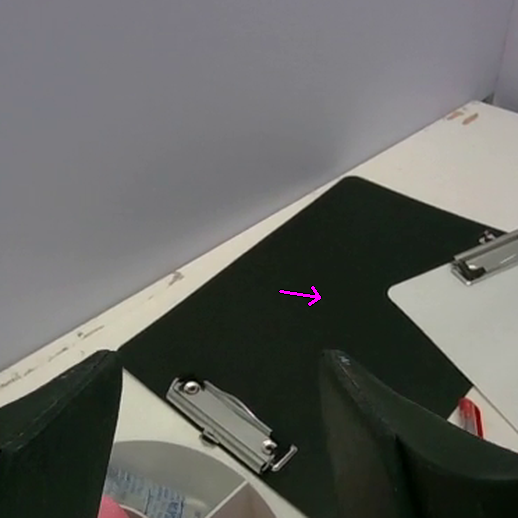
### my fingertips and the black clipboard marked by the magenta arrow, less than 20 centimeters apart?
No

